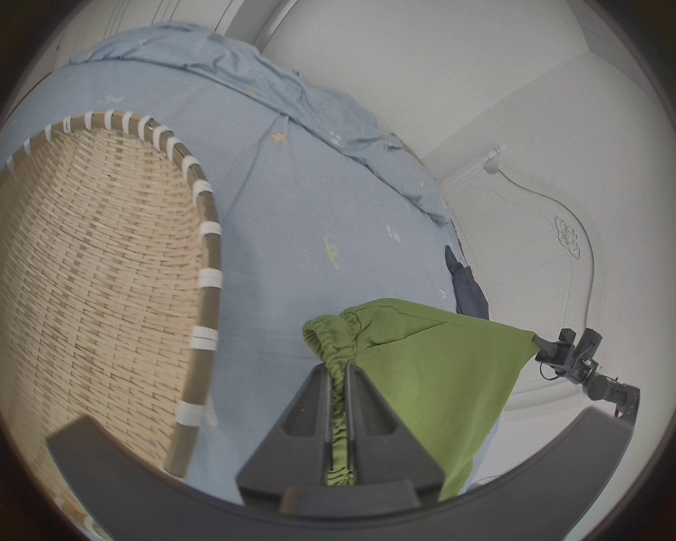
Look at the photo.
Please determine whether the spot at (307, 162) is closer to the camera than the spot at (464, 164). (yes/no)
yes
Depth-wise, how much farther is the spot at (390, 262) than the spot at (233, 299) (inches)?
8
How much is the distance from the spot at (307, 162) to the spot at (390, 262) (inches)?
10
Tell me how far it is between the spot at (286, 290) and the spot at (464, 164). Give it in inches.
61
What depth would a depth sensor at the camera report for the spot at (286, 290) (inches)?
7
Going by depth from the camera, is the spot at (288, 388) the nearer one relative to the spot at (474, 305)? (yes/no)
yes
